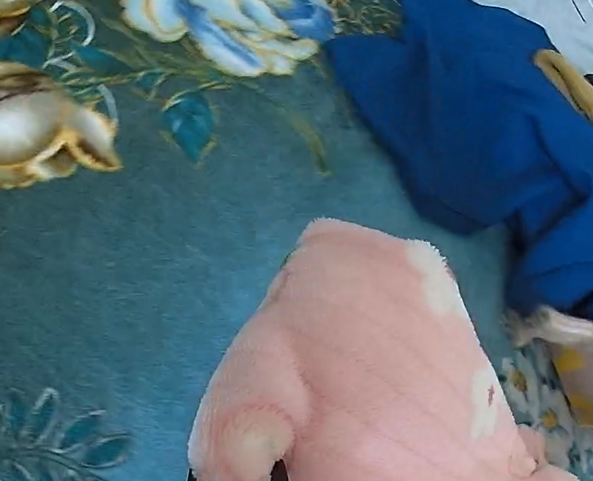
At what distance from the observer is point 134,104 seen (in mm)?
260

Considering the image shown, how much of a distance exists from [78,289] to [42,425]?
2.72 inches

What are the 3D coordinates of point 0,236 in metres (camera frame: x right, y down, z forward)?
(-0.146, -0.010, 0.192)

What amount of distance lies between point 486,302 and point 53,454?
1.085ft

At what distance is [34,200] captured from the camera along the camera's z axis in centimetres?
20.8

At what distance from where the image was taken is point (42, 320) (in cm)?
18.7

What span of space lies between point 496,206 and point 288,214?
0.185 metres

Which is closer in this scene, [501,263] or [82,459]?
[82,459]

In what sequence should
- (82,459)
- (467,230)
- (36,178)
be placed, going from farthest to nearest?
(467,230)
(36,178)
(82,459)

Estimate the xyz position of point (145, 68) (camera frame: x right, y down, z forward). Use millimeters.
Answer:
(-94, -120, 275)

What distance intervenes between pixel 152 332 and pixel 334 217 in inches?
5.63

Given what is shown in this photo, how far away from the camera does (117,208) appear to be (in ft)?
0.749

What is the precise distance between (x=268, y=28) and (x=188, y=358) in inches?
10.71

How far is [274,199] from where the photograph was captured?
279 mm

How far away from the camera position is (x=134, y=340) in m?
0.205

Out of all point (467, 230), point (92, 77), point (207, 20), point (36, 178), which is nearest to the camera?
point (36, 178)

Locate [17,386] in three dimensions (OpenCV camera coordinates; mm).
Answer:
(-127, 61, 168)

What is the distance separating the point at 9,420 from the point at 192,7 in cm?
31.3

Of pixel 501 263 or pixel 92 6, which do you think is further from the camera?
pixel 501 263

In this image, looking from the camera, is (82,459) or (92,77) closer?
(82,459)

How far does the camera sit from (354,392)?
11.6 cm

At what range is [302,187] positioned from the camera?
293 millimetres

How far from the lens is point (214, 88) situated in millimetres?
293
